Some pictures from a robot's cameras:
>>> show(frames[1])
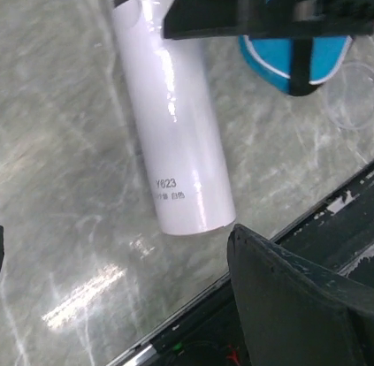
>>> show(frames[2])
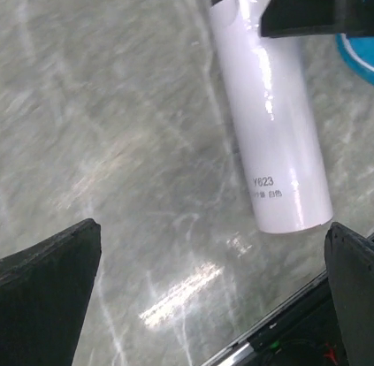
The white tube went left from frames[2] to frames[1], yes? yes
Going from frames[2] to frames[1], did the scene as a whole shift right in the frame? no
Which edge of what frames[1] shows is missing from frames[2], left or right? right
